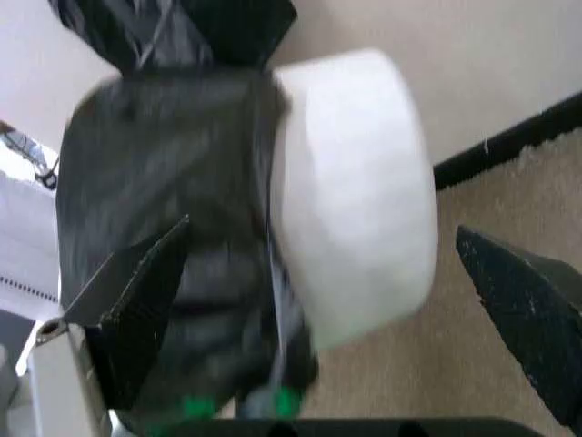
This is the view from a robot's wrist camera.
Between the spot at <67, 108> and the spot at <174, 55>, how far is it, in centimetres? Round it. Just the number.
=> 34
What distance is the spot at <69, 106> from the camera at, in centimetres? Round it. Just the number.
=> 60
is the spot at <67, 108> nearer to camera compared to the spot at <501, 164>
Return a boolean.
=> false
